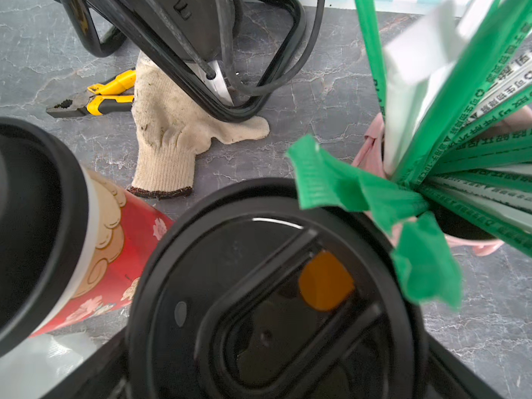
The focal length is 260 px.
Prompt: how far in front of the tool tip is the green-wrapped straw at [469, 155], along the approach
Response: The green-wrapped straw at [469, 155] is 9.9 centimeters ahead.

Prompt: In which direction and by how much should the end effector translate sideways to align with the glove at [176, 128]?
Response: Looks like 11.1 centimeters to the left.

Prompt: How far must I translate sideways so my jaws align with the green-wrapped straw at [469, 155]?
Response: Estimate: 12.9 centimeters to the right.

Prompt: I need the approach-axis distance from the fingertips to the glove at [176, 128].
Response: 22.4 centimeters or so.

